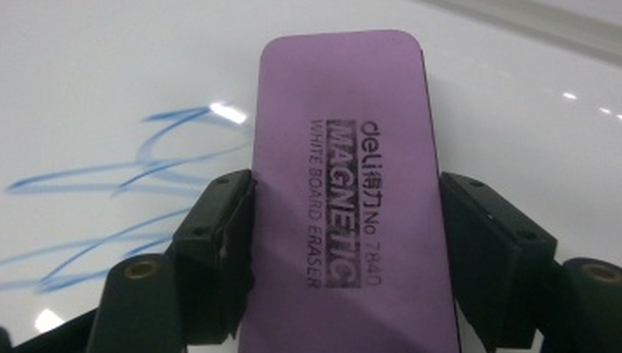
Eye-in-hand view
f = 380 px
Q: Which is further off, point [465, 290] or point [276, 34]? Answer in JSON.
A: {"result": "point [276, 34]"}
Q: Quick one: depth of point [229, 60] in millimeters? Answer in JSON.
A: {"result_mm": 155}
Q: Compute the norm of the vector from point [535, 256] to point [465, 290]. Measure in millimeters. Answer in JSON.
A: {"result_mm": 19}
Q: Give me the range from the camera to point [406, 21]. Measure in millimeters. Answer in JSON.
A: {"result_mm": 154}
Q: Point [229, 60] is how far from point [240, 42] in millimeters? Answer in JSON.
A: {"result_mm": 9}
